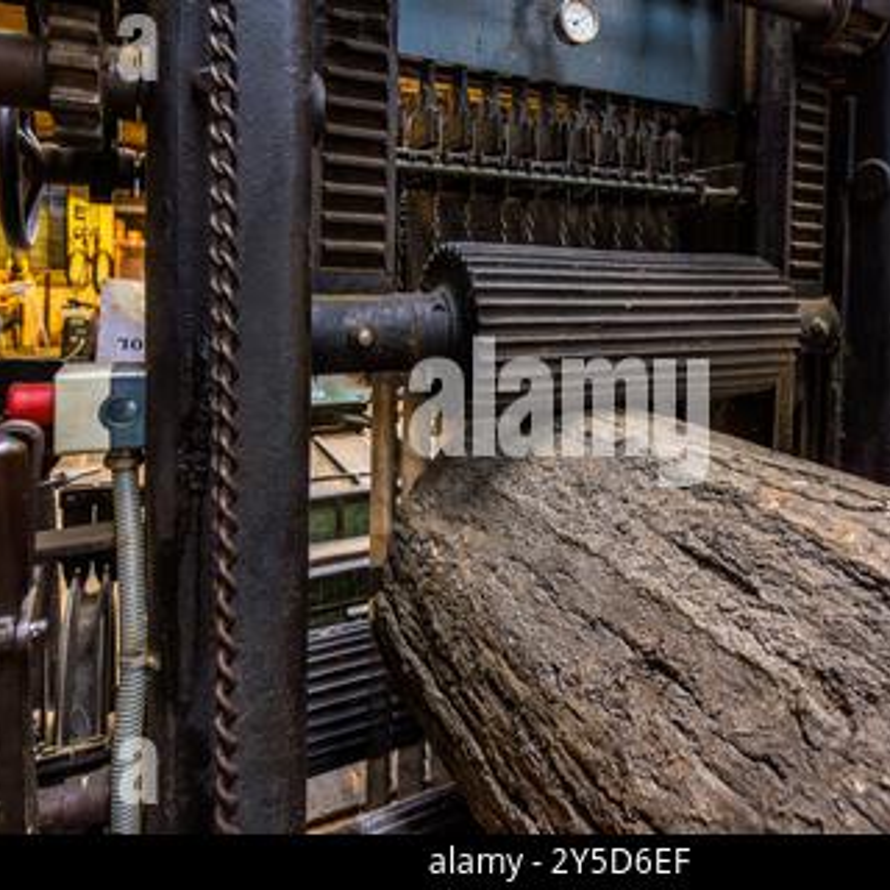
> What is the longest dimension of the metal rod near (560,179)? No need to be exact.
about 70cm
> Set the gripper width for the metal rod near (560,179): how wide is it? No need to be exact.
about 3cm
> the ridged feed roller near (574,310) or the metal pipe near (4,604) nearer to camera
the metal pipe
